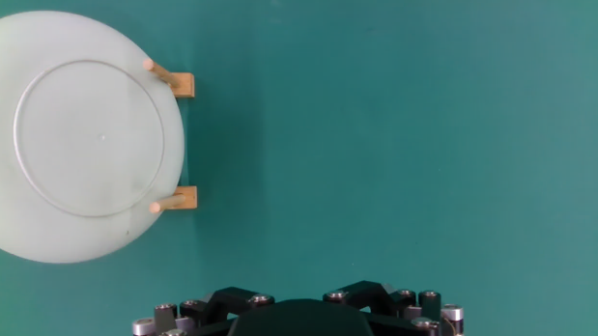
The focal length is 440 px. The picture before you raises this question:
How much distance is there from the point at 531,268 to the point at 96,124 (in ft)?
1.405

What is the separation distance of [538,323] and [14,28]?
528 millimetres

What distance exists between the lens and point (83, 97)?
12.84 inches

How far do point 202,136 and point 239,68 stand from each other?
7.8 cm

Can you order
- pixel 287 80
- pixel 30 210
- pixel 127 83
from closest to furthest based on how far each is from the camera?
pixel 30 210
pixel 127 83
pixel 287 80

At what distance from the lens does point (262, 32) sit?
440mm

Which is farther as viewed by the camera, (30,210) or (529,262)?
(529,262)

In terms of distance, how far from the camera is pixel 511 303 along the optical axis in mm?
444

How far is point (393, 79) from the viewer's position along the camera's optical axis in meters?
0.441

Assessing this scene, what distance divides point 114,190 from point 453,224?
0.320m

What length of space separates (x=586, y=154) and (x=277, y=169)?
0.315m

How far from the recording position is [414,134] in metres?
0.441

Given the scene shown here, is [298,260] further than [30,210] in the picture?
Yes

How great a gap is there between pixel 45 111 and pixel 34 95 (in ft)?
0.042

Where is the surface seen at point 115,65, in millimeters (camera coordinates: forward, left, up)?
(347, 144, 81)

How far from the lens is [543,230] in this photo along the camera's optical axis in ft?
1.454

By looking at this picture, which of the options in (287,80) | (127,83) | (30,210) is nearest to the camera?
(30,210)

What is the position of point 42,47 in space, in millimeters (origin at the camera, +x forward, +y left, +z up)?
(308, 179, 84)

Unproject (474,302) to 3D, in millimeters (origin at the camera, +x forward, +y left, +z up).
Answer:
(443, -180, -138)

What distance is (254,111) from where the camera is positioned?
1.446ft

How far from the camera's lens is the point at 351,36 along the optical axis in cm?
44.0

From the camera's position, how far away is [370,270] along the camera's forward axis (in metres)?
0.442

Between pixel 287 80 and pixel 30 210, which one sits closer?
pixel 30 210
